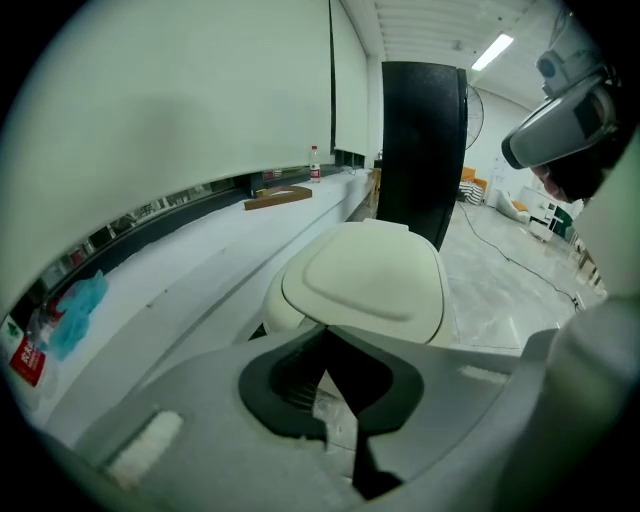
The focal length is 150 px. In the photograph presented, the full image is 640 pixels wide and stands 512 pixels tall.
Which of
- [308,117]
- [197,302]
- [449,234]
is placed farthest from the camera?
[449,234]

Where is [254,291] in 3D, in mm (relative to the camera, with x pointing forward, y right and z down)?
(385, -185, 98)

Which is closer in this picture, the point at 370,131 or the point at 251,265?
the point at 251,265

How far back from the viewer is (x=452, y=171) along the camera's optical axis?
546 millimetres

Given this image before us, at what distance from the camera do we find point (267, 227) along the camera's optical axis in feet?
1.234

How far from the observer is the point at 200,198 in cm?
45.0

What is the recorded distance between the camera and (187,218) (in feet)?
1.293

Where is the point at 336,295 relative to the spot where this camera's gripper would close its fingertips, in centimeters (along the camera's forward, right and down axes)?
(4.0, 0.6, -1.3)

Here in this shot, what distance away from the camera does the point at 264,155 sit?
530 mm

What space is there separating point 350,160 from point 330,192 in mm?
1454

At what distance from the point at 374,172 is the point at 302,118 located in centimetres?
118.9

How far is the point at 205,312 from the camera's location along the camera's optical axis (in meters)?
0.251

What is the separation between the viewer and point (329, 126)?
940 millimetres

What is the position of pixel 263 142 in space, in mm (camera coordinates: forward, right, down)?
(502, -238, -455)

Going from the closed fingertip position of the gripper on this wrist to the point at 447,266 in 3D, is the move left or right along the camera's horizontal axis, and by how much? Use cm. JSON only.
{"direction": "right", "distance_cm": 77.4}

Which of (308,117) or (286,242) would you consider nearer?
(286,242)

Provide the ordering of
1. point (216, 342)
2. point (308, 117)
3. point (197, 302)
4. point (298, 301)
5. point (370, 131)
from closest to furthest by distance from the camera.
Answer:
point (298, 301) < point (197, 302) < point (216, 342) < point (308, 117) < point (370, 131)

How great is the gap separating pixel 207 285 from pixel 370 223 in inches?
14.44

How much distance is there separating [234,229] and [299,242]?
25.1 centimetres

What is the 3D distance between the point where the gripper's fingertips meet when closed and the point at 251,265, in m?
0.307

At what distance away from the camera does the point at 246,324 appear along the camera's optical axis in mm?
371

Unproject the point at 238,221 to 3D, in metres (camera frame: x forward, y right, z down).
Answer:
(0.387, -0.236, -0.096)

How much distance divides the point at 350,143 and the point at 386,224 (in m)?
1.600

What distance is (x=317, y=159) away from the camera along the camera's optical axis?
843 mm

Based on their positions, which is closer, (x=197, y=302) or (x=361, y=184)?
(x=197, y=302)

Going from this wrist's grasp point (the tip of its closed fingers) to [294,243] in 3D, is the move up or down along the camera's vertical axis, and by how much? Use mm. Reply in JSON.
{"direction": "up", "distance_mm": 96}

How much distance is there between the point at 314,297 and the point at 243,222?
0.336 m
